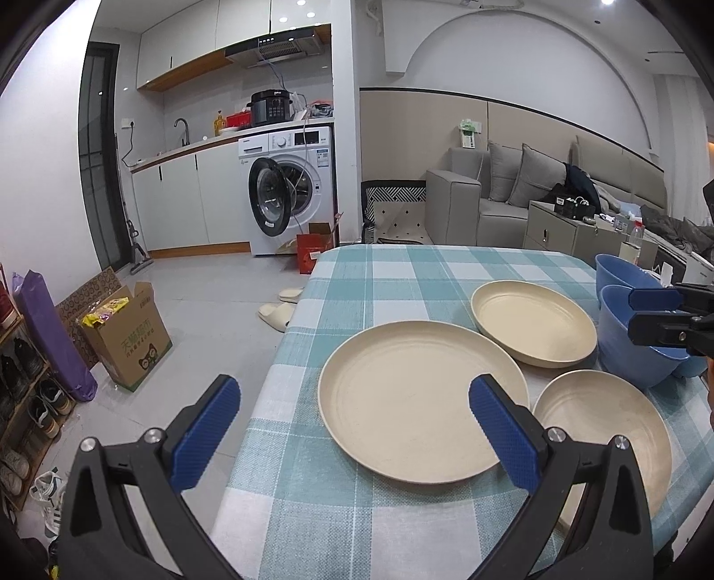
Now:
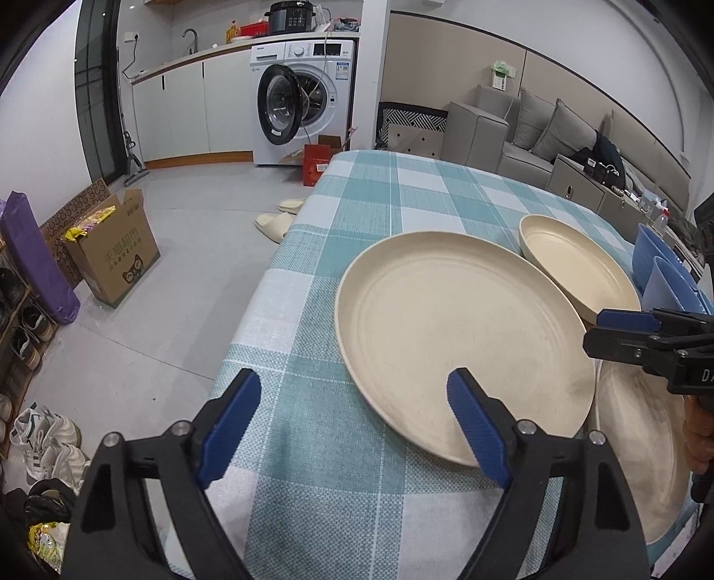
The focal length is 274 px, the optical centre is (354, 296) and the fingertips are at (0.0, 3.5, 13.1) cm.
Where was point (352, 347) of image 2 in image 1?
[331, 414]
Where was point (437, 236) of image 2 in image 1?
[397, 325]
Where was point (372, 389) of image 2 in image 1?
[344, 440]
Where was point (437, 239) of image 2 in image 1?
[398, 328]
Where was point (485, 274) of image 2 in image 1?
[438, 348]
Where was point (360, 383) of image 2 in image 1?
[333, 435]
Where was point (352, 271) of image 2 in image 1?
[331, 362]
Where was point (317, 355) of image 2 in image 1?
[310, 422]
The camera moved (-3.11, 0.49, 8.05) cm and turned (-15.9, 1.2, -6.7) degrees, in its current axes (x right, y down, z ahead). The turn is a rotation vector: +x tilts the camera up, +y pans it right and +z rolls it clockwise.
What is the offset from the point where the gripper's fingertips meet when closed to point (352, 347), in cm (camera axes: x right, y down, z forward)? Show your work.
Match in image 1: (331, 414)
Lens distortion: too large to triangulate
Depth: about 15.8 cm
Right of the camera = (x - centre x) * depth / focal length = (352 - 354) * 15.8 / 274 = -0.1 cm
Down from the camera = (y - centre y) * depth / focal length = (347 - 296) * 15.8 / 274 = 2.9 cm
From the fingertips = (right, down, depth) - fingertips = (-0.1, 2.9, 15.8) - (0.0, 3.5, 13.1) = (-0.1, -0.6, 2.7) cm
Between the fingers? no
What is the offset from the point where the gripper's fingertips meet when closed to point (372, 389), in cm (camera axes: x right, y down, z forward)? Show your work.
Match in image 1: (344, 440)
Lens distortion: too large to triangulate
Depth: about 14.1 cm
Right of the camera: about 1.0 cm
Down from the camera: about 5.0 cm
From the fingertips = (right, down, depth) - fingertips = (1.0, 5.0, 14.1) - (0.0, 3.5, 13.1) = (1.0, 1.5, 1.0) cm
Between the fingers? maybe
